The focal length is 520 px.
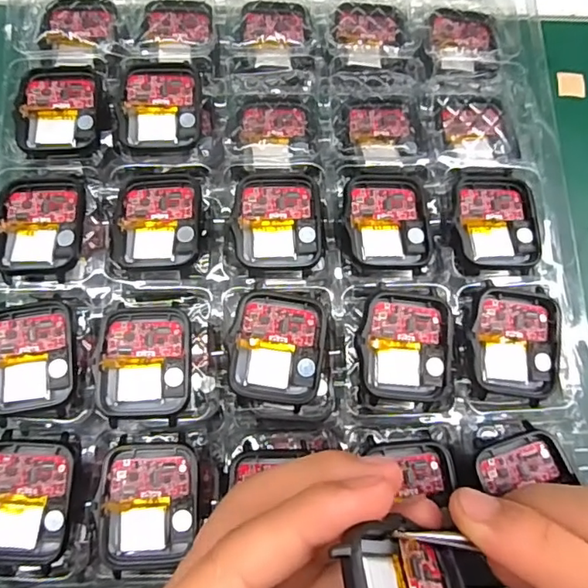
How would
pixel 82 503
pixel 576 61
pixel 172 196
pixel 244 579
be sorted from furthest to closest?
pixel 576 61, pixel 172 196, pixel 82 503, pixel 244 579

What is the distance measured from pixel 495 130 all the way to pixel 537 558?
0.609ft

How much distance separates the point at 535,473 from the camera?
0.219 metres

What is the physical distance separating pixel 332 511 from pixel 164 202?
145 mm

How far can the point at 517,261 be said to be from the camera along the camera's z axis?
23.9 centimetres

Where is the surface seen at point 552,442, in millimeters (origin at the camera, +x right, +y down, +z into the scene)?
(102, 58, 220)

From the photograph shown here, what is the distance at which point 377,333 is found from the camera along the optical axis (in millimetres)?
217

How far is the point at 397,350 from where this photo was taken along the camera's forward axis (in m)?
0.220

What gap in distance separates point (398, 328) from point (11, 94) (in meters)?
0.203

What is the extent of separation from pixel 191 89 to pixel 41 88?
7.0 centimetres

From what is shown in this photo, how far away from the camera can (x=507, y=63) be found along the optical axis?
258 millimetres

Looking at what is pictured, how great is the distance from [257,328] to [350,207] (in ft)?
0.224

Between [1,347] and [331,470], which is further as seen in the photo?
[1,347]

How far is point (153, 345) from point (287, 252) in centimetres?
6.9

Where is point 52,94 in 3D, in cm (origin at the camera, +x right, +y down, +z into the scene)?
(-11.3, -9.3, 23.0)

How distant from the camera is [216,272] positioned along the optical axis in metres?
0.216

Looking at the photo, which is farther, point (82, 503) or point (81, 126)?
point (81, 126)

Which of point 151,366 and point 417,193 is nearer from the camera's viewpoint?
point 151,366

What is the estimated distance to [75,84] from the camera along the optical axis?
0.232 meters

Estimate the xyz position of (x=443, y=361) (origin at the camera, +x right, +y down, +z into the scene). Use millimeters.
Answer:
(60, 27, 220)

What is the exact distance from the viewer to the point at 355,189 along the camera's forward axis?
23.4 cm

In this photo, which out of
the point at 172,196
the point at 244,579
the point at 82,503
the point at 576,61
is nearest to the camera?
the point at 244,579

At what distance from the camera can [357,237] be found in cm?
22.9
